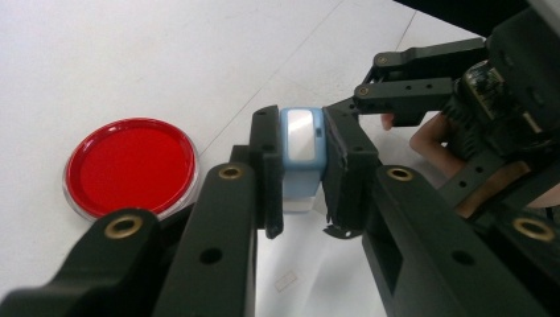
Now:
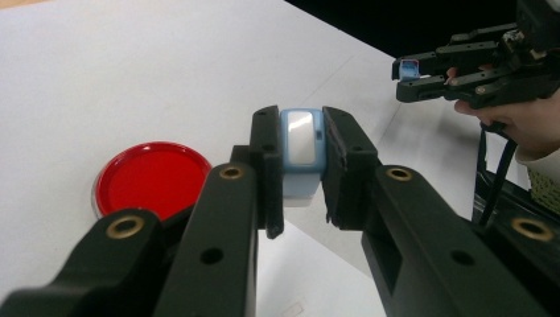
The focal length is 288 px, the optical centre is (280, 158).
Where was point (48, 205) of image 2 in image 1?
[19, 197]
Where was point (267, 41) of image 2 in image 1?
out of view
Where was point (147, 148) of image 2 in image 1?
[120, 126]
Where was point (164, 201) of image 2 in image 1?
[142, 182]
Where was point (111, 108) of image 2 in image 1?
[77, 86]
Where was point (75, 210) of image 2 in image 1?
[50, 200]
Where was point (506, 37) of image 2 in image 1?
moved
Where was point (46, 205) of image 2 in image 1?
[18, 197]
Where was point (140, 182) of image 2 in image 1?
[115, 164]
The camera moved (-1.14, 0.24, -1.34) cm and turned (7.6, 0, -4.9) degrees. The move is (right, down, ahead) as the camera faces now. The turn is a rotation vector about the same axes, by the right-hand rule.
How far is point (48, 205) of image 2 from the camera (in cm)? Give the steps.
Same point in image 1: (19, 197)
Lens distortion: small
With the camera's turn undone = (19, 197) rotated by (-7.6, 0, 4.9) degrees = (9, 214)
Shift in x = 9 - 48 = -39 px
Pixels from centre = 9 - 280 = -271 px
Depth = (focal length * move right - pixels from centre * move ahead) / shift = (288 * (-1.14) - (-271) * (-1.34)) / (-39) = (-328.32 - 363.14) / (-39) = -691.46 / (-39) = 17.7 cm
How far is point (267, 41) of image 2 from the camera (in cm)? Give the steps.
Same point in image 1: out of view, so can't triangulate
Depth by eye: about 38.0 cm
